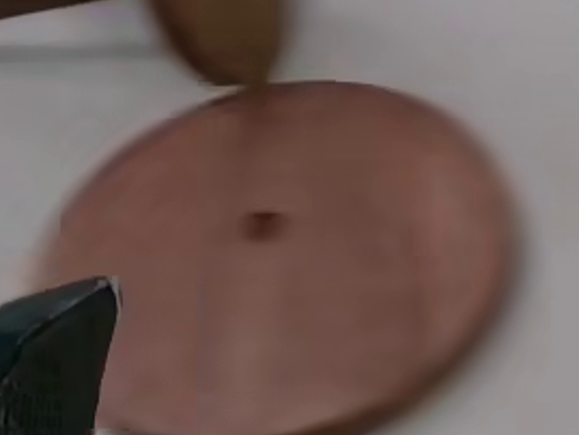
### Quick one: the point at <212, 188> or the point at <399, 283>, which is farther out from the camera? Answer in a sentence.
Between the point at <399, 283> and the point at <212, 188>, the greater distance from the camera belongs to the point at <212, 188>.

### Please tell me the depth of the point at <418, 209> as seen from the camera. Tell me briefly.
The point at <418, 209> is at a depth of 9.3 inches.

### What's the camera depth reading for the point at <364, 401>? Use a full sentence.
The distance from the camera to the point at <364, 401> comes out to 7.7 inches.

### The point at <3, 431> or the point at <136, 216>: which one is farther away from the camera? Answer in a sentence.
As for the point at <3, 431> and the point at <136, 216>, the farther away is the point at <136, 216>.

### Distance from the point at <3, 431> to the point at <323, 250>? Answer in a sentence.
From the point at <323, 250> to the point at <3, 431> it is 6.6 inches.

